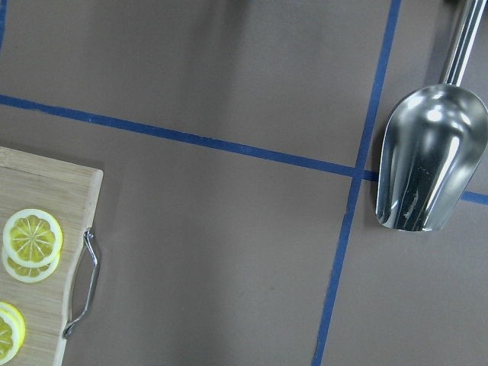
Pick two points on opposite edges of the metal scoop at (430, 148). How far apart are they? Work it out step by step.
Real size ≈ 20.3 cm
Edges: (398, 229), (472, 44)
Size in the image = sqrt((472 - 398)^2 + (229 - 44)^2) = 199 px
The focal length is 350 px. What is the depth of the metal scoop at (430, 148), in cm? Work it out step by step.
Distance from the camera = focal length * real size / size in the image = 350 * 20.3 / 199 = 35.7 cm
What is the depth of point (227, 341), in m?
0.378
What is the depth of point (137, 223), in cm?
37.4
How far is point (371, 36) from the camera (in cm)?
36.7
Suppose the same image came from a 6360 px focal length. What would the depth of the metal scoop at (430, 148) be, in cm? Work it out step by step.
Distance from the camera = focal length * real size / size in the image = 6360 * 20.3 / 199 = 648.8 cm
